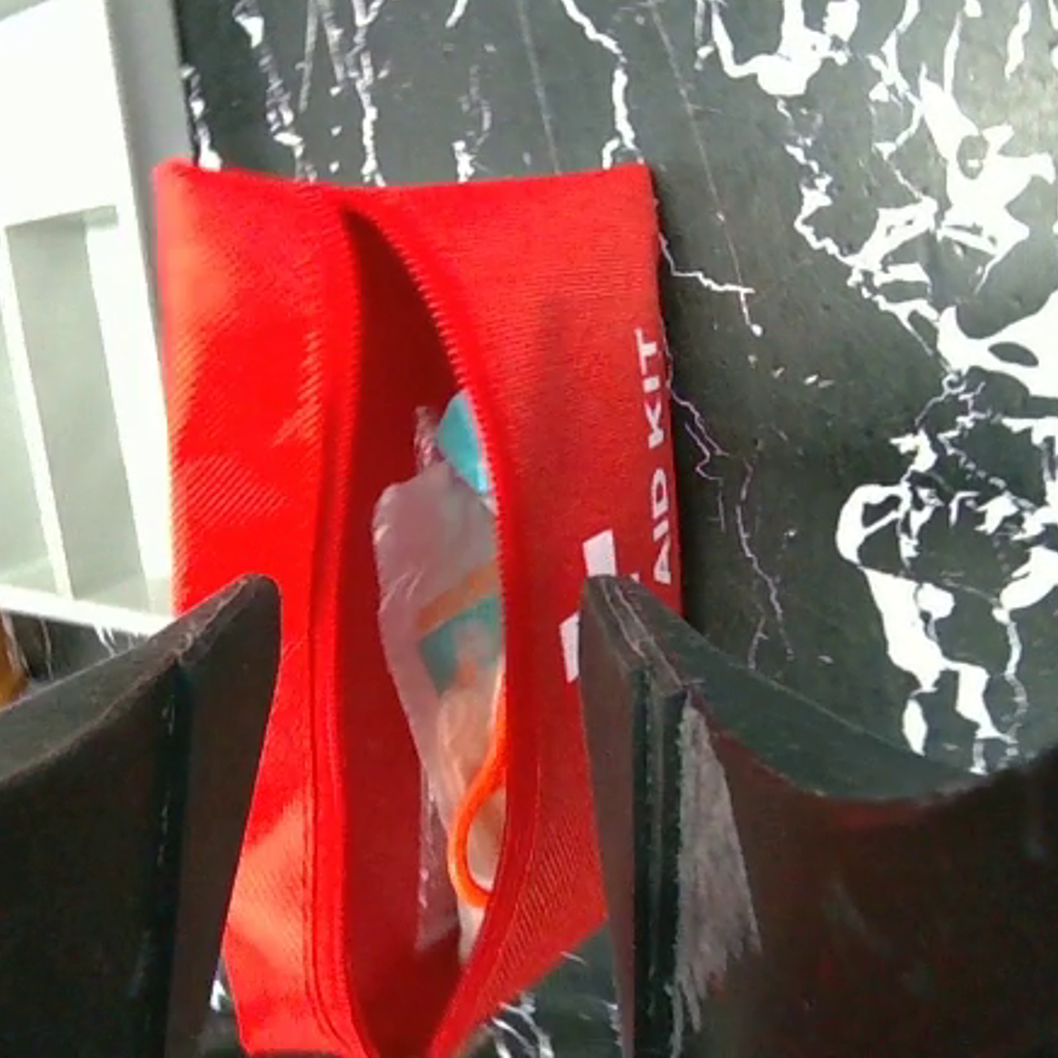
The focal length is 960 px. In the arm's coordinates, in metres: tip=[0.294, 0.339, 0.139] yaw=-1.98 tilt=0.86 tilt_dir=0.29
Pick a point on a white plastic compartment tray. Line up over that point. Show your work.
White plastic compartment tray: at (23, 66)
Spot straight below the gripper: (557, 530)
Error right in the picture ≈ -0.277 m
Error up in the picture ≈ 0.114 m
Picture right, in the arm's axes = (cos(yaw), sin(yaw)) = (cos(-1.98), sin(-1.98)) = (-0.398, -0.917)
Picture up, in the arm's axes = (-sin(yaw), cos(yaw)) = (0.917, -0.398)
Move = error right * picture right + error up * picture up = -0.277 * (-0.398, -0.917) + 0.114 * (0.917, -0.398) = (0.215, 0.209) m
Target = tip + move = (0.294, 0.339) + (0.215, 0.209) = (0.509, 0.548) m
Distance to move = sqrt(0.215^2 + 0.209^2) = 0.300 m
Lined up already (within 0.02 m)? 0.300 >= 0.02, so no
